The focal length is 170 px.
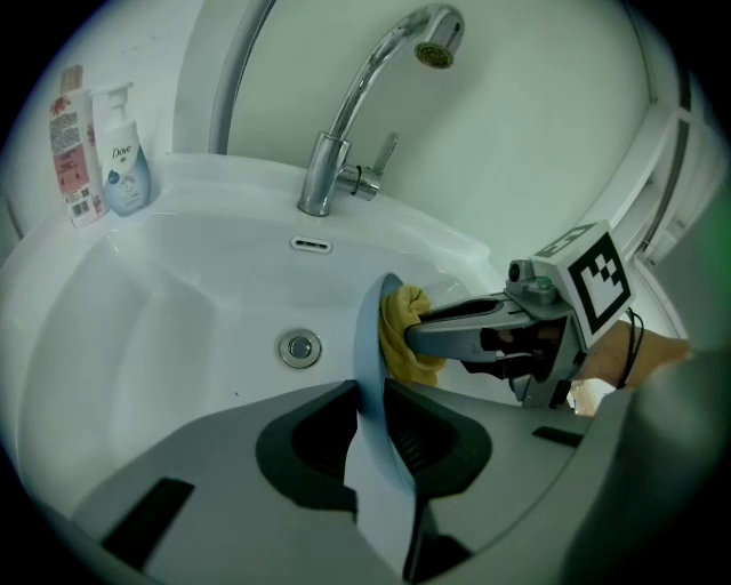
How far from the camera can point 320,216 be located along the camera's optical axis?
9.21 inches

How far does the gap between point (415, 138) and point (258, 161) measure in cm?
34.6

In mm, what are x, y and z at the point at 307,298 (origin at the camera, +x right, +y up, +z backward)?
(-95, -7, -268)

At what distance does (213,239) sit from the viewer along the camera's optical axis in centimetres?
17.0

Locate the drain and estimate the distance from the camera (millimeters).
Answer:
[300,347], 246 millimeters

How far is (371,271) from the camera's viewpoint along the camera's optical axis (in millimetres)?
277

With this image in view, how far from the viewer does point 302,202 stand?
0.218 meters

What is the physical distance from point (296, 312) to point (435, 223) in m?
0.337

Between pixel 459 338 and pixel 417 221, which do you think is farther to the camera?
pixel 417 221

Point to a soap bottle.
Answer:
(123, 160)

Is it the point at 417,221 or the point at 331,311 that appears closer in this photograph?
the point at 331,311

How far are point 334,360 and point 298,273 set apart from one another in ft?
0.468

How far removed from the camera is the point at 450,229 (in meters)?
0.376

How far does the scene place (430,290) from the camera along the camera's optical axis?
0.347 meters

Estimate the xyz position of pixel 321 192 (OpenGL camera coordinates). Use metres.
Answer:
(-0.061, 0.137, -0.208)

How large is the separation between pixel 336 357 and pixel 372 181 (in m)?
0.269

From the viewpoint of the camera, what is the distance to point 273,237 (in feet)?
0.654

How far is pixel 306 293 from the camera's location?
262 mm

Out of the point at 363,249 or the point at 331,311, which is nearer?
the point at 363,249
